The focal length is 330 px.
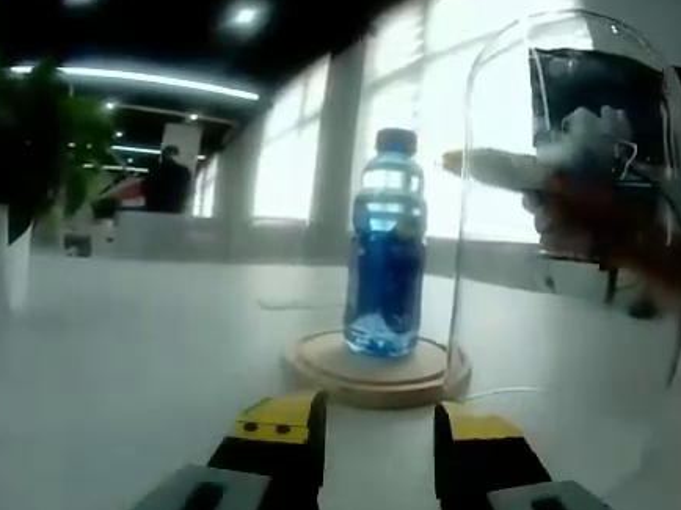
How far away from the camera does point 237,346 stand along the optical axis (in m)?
0.350

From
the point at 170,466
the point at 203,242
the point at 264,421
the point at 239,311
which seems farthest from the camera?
the point at 203,242

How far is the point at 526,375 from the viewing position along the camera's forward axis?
0.938 ft

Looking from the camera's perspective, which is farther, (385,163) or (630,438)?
(385,163)

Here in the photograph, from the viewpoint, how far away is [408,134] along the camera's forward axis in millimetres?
289

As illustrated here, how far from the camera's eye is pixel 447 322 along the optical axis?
53.6cm

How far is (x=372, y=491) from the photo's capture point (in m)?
0.136

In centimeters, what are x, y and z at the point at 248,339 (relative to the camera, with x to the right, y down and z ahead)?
(-11.1, 9.9, 37.7)

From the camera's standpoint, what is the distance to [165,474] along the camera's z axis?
0.126 meters

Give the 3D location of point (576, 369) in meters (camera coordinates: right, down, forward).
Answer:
(0.260, 0.131, 0.288)

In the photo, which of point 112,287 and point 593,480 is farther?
point 112,287

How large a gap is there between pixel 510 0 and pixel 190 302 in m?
2.023

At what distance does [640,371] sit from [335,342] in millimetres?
361

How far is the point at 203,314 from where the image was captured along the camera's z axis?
1.539ft

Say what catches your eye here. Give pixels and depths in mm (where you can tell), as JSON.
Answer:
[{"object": "clear glass dome cover", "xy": [573, 207]}, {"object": "Mizone bottle", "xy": [388, 245], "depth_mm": 281}, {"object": "white table", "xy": [121, 361], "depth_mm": 250}]

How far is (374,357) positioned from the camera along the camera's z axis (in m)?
0.299

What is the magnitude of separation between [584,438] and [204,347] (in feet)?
1.181

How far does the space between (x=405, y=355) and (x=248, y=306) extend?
329mm
